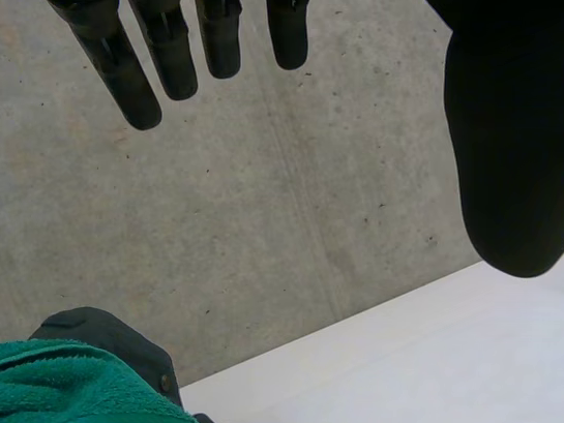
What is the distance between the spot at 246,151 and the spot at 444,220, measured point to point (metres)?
My estimate is 0.390 m.

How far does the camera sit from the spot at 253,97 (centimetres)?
Somewhere near 67.3 cm.

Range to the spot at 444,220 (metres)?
Its depth is about 0.752 m.

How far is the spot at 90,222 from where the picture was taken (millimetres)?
I'd say 626 mm.

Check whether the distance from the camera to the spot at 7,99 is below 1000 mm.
Yes.

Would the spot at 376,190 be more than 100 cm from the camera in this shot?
No.

